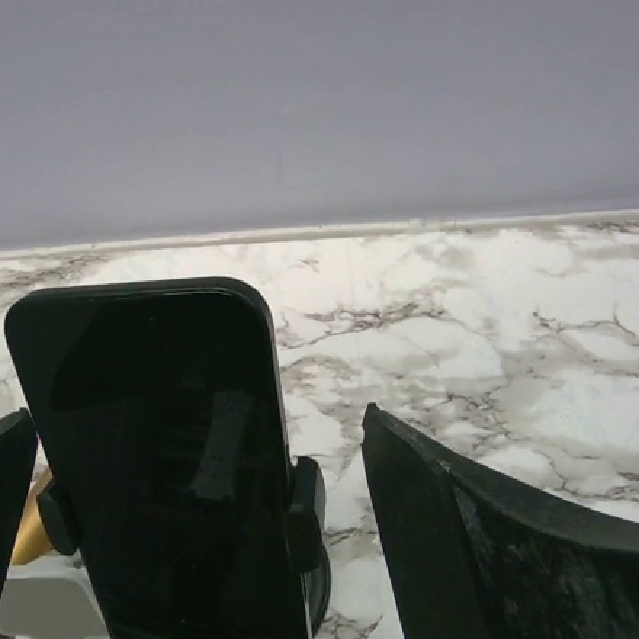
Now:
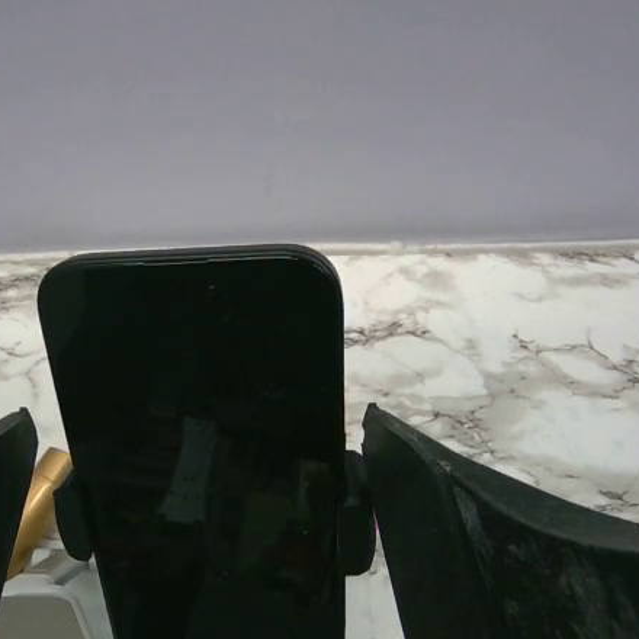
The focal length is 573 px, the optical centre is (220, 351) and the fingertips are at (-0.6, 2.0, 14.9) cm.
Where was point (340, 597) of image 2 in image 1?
[298, 592]
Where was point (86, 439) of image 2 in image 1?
[63, 450]
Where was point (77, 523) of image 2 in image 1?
[59, 523]
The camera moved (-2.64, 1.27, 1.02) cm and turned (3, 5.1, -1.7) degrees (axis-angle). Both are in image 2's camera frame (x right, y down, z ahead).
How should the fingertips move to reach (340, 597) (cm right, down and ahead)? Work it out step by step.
In image 1: (298, 592)
Lens distortion: small
Without the rotation = (298, 592) rotated by (-3, -5.1, 1.7) degrees = (240, 628)
Disparity in x = 240 - 340 = -100 px
Pixels from centre = 240 - 220 = 20 px
Depth = (focal length * move right - pixels from centre * move ahead) / disparity = (573 * (-2.64) - 20 * 1.02) / (-100) = (-1512.72 - 20.4) / (-100) = -1533.12 / (-100) = 15.3 cm
Right of the camera = (x - centre x) * depth / focal length = (340 - 220) * 15.3 / 573 = 3.2 cm
Down from the camera = (y - centre y) * depth / focal length = (597 - 351) * 15.3 / 573 = 6.6 cm
From the fingertips = (right, down, depth) - fingertips = (3.2, 6.6, 15.3) - (-0.6, 2.0, 14.9) = (3.8, 4.6, 0.4) cm
Between the fingers? no
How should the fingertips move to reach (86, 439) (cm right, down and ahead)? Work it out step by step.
In image 1: (63, 450)
Lens distortion: small
Without the rotation = (63, 450) rotated by (-3, -5.1, 1.7) degrees = (1, 479)
Disparity in x = 1 - 86 = -85 px
Pixels from centre = 1 - 220 = -219 px
Depth = (focal length * move right - pixels from centre * move ahead) / disparity = (573 * (-2.64) - (-219) * 1.02) / (-85) = (-1512.72 - (-223.38)) / (-85) = -1289.34 / (-85) = 15.2 cm
Right of the camera = (x - centre x) * depth / focal length = (86 - 220) * 15.2 / 573 = -3.6 cm
Down from the camera = (y - centre y) * depth / focal length = (439 - 351) * 15.2 / 573 = 2.3 cm
From the fingertips = (right, down, depth) - fingertips = (-3.6, 2.3, 15.2) - (-0.6, 2.0, 14.9) = (-3.0, 0.3, 0.3) cm
Between the fingers? maybe
